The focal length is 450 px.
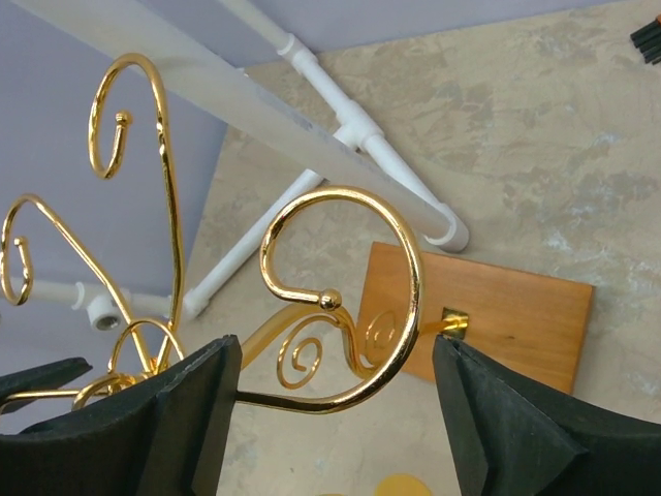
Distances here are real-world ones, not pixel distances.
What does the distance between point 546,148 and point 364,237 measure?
21.4cm

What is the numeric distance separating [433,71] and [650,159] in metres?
0.251

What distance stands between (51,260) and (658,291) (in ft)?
2.219

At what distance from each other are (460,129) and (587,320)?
0.779 feet

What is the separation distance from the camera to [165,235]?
711 mm

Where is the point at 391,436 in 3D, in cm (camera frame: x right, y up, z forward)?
(6.2, -19.1, 44.9)

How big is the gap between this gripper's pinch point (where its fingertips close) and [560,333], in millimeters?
280

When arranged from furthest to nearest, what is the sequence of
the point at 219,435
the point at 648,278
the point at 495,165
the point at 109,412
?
the point at 495,165 → the point at 648,278 → the point at 219,435 → the point at 109,412

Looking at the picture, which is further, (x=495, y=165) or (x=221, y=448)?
(x=495, y=165)

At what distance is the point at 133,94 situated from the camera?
2.123ft

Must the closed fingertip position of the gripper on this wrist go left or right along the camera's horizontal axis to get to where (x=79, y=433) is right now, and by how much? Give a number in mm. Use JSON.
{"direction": "left", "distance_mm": 38}

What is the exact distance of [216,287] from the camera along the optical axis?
2.107ft

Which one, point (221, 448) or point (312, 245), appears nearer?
point (221, 448)

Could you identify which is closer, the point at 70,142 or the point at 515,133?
the point at 515,133

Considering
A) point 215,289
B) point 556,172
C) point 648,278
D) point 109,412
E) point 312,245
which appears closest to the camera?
point 109,412

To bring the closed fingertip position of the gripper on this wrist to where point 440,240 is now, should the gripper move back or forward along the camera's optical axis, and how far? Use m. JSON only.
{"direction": "forward", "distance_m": 0.267}

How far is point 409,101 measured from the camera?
1.744 feet

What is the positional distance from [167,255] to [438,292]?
0.463 meters

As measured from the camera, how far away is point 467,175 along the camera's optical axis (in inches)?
18.32

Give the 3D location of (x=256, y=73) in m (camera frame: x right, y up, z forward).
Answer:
(-0.118, 0.279, 0.725)

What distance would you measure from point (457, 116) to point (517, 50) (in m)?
0.089

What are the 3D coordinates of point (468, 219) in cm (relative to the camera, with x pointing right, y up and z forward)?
(14.1, 2.9, 45.3)

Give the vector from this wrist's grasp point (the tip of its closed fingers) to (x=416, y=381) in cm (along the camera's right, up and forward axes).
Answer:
(8.4, -10.6, 29.8)

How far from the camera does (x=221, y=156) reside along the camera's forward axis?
731 mm

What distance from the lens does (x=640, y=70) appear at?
0.387m

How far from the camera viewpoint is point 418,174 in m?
0.500

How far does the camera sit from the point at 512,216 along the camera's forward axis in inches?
16.82
